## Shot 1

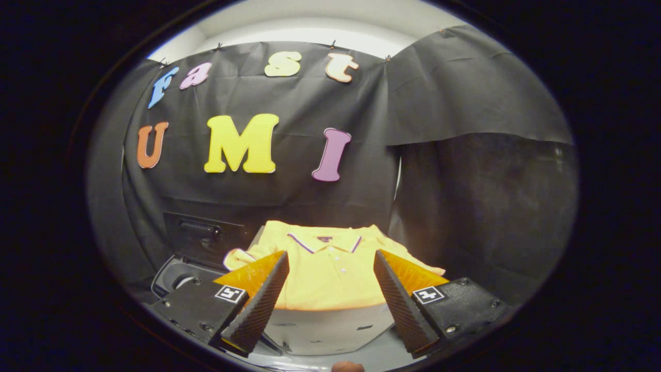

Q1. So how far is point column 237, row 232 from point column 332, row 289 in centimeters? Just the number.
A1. 36.7

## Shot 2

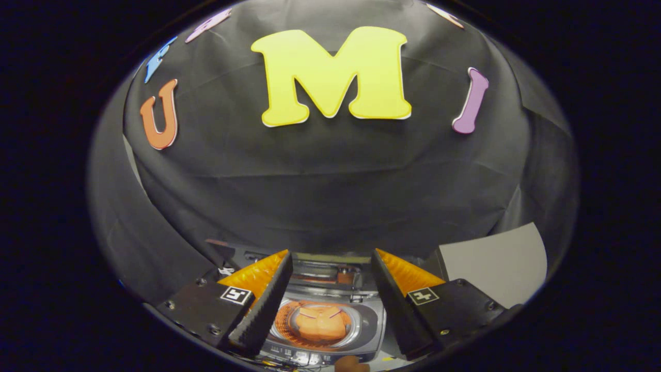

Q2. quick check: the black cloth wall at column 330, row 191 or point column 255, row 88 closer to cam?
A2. point column 255, row 88

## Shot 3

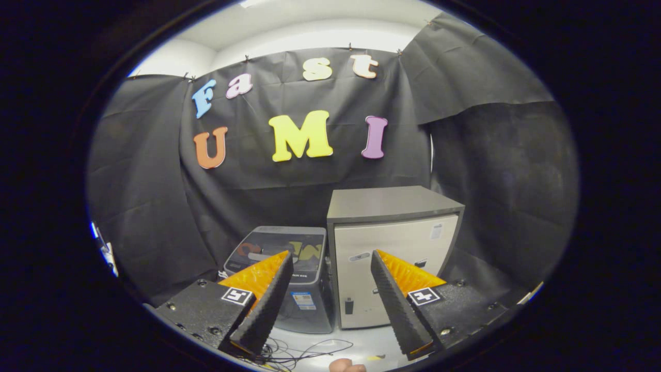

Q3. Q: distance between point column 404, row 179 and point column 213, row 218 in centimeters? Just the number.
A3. 116.8

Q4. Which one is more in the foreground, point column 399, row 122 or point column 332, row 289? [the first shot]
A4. point column 332, row 289

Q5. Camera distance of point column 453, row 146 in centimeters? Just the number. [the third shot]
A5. 66.0

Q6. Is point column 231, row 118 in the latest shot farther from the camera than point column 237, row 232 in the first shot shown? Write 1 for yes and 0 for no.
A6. 1

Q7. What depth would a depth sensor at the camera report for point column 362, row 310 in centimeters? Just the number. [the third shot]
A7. 42.7

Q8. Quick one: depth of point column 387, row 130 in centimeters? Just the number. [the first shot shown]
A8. 80.5

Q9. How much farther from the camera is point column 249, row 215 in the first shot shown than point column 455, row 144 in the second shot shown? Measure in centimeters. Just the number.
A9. 31.4

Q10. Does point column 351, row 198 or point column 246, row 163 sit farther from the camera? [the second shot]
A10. point column 351, row 198

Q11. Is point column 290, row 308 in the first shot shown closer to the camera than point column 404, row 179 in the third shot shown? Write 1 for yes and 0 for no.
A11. 1

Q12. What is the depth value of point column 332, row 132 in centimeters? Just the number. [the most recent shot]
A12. 74.4

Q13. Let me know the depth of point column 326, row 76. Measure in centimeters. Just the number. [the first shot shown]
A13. 68.8

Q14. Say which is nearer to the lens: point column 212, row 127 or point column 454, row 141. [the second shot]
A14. point column 212, row 127

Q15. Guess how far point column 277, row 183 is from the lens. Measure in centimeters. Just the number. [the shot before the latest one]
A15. 47.3

